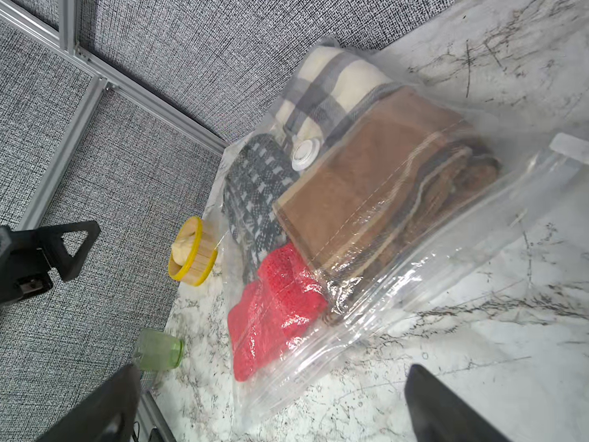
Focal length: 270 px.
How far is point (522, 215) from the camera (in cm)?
23.5
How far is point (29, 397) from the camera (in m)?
0.645
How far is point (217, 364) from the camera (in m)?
0.526
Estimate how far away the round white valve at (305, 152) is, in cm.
38.2
